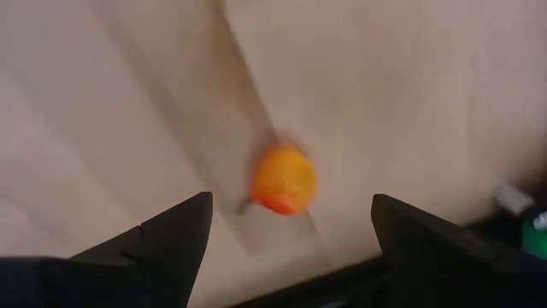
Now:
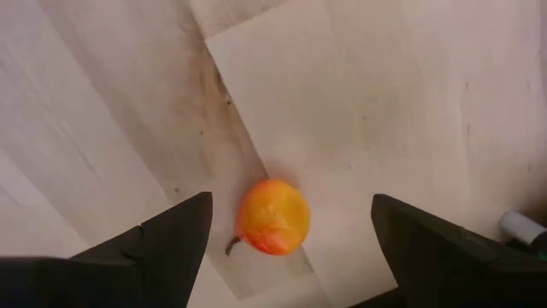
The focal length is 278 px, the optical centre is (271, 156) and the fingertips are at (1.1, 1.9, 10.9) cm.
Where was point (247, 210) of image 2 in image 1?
[259, 176]
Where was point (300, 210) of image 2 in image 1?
[308, 175]
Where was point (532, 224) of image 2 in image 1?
[524, 197]
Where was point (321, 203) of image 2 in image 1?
[328, 168]
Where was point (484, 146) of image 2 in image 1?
[485, 122]
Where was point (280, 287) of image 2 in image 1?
[287, 246]
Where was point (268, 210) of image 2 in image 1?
[279, 177]
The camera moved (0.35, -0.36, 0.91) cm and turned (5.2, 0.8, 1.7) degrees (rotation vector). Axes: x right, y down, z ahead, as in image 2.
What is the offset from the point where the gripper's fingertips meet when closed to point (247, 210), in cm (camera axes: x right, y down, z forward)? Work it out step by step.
Same point in image 1: (259, 176)
Lens distortion: small
With the camera's turn undone = (259, 176) rotated by (-5.2, -0.8, -1.7) degrees = (256, 202)
Parallax in x = 256 - 247 = 9 px, too small to triangulate
Depth ≈ 12.0 cm
Right of the camera = (x - centre x) * depth / focal length = (247 - 271) * 12.0 / 278 = -1.0 cm
Down from the camera = (y - centre y) * depth / focal length = (210 - 156) * 12.0 / 278 = 2.3 cm
Offset = (right, down, depth) - fingertips = (-1.0, 2.3, 12.0) - (1.1, 1.9, 10.9) = (-2.1, 0.4, 1.1) cm
Between the fingers? maybe
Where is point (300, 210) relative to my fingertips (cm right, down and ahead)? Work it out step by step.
Same point in image 1: (308, 175)
Lens distortion: small
With the camera's turn undone = (308, 175) rotated by (-5.2, -0.8, -1.7) degrees = (305, 199)
Parallax in y = 199 - 210 = -11 px
Pixels from centre = 199 - 156 = 43 px
Depth = (focal length * move down - pixels from centre * move ahead) / parallax = (278 * (-0.36) - 43 * 0.91) / (-11) = (-100.08 - 39.13) / (-11) = -139.21 / (-11) = 12.7 cm
Right of the camera = (x - centre x) * depth / focal length = (300 - 271) * 12.7 / 278 = 1.3 cm
Down from the camera = (y - centre y) * depth / focal length = (210 - 156) * 12.7 / 278 = 2.5 cm
Offset = (right, down, depth) - fingertips = (1.3, 2.5, 12.7) - (1.1, 1.9, 10.9) = (0.2, 0.6, 1.8) cm
Between the fingers? maybe
